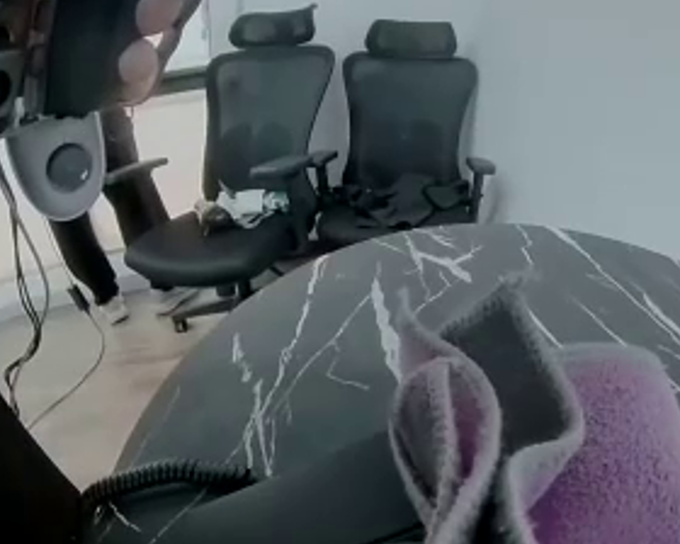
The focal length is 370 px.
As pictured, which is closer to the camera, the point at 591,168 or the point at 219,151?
the point at 591,168

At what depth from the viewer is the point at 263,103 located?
1.387 metres

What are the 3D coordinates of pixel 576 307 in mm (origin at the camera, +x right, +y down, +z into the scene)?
(244, 28, 331)

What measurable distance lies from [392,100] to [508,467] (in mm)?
1557

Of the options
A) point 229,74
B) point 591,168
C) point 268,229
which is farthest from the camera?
point 229,74

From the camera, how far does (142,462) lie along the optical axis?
0.766 ft

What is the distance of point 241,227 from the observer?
4.221 feet

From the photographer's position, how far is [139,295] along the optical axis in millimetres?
1893

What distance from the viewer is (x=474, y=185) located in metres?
1.262

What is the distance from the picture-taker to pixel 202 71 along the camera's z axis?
5.782 feet

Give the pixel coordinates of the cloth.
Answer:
[608,467]

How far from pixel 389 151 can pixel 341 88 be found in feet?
1.116

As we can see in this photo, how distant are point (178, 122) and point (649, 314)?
6.679 ft

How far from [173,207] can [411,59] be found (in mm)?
1059

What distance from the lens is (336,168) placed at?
1.577 m

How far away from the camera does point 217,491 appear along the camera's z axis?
0.660ft

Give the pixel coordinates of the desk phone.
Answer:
(258, 491)

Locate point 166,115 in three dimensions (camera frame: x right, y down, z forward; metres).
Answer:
(-0.853, -0.764, 1.830)

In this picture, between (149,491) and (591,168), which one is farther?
(591,168)
